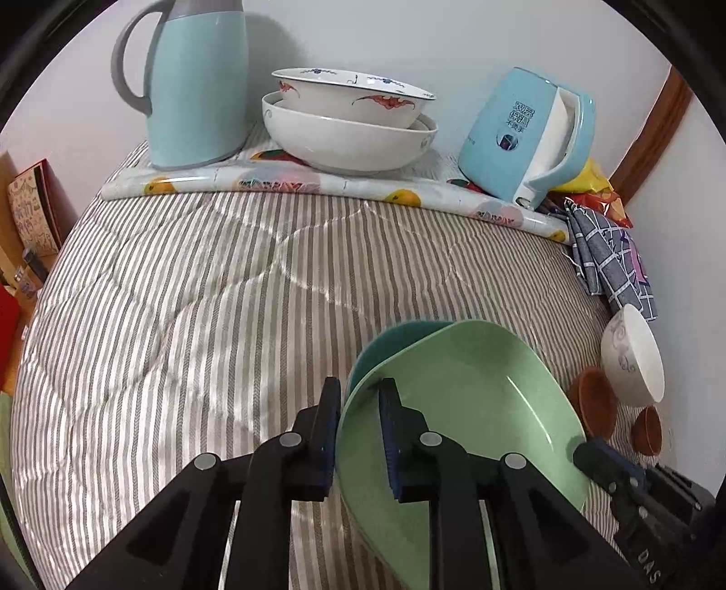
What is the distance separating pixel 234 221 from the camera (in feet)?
0.70

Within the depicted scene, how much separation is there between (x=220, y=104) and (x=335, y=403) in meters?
0.30

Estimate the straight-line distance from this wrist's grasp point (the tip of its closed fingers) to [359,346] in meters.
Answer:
0.05

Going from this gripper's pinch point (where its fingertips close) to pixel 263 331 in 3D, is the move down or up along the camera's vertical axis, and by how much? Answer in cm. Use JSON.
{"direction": "up", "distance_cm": 2.5}

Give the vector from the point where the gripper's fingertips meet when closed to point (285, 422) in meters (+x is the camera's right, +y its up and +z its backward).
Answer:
(-0.041, -0.026, -0.016)

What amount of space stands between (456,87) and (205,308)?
44.6 cm

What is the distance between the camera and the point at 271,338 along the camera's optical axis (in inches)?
6.71

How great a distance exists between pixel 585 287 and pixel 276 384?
396mm

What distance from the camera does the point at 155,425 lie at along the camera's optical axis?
123 millimetres

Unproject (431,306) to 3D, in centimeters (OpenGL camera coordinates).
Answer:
(5.7, 0.8, -21.1)

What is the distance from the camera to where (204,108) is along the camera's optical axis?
0.19 m

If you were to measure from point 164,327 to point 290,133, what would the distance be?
0.19 m

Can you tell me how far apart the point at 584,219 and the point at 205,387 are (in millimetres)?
460

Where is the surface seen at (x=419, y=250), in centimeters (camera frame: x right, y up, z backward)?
(5.4, 5.8, -24.0)

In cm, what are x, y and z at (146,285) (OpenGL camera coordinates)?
(-15.9, 2.3, -16.6)

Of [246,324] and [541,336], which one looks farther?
[541,336]

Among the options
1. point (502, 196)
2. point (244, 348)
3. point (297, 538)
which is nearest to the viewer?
point (297, 538)

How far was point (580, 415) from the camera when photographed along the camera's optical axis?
0.16 m

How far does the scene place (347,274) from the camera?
0.686 ft

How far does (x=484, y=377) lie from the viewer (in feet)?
0.50

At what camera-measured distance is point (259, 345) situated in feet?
0.55

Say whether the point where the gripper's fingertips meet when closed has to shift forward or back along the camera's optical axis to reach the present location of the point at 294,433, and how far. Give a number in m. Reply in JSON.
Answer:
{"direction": "back", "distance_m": 0.049}

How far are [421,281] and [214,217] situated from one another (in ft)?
0.61

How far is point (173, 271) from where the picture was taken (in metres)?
0.18

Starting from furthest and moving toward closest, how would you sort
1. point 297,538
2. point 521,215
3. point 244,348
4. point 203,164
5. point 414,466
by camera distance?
point 521,215 → point 203,164 → point 244,348 → point 297,538 → point 414,466

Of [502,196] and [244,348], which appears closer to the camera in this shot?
[244,348]
